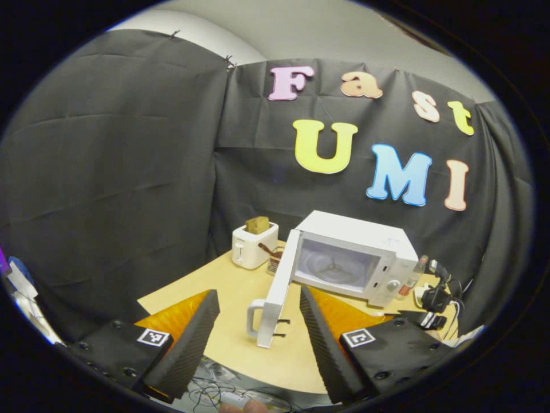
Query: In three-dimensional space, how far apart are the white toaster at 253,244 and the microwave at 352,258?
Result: Roughly 462mm in a straight line.
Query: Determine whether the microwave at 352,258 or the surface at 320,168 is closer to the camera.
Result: The microwave at 352,258 is in front.
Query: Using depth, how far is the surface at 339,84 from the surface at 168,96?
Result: Looks like 1012mm.
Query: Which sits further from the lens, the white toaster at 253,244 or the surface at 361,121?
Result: the surface at 361,121
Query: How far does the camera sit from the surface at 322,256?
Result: It's 834mm away.
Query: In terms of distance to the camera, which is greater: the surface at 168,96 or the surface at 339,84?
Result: The surface at 339,84 is the more distant one.
